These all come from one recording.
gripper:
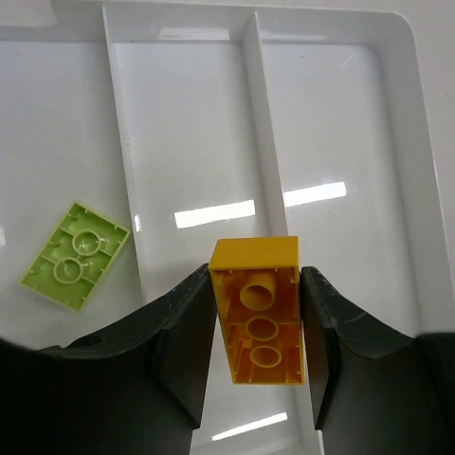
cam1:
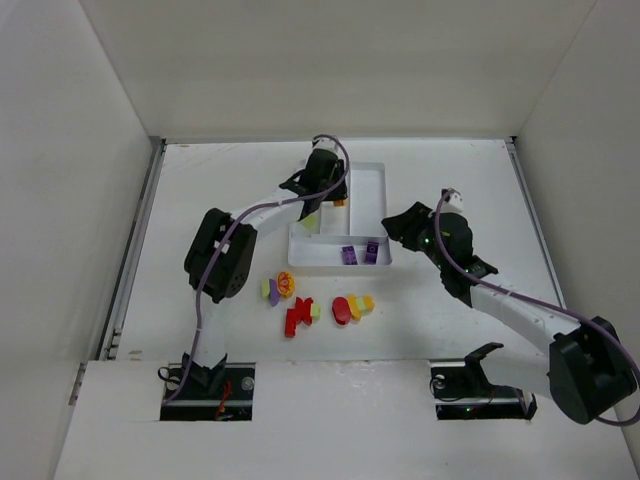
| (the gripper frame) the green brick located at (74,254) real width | 3.0 centimetres |
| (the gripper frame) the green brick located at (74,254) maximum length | 4.6 centimetres |
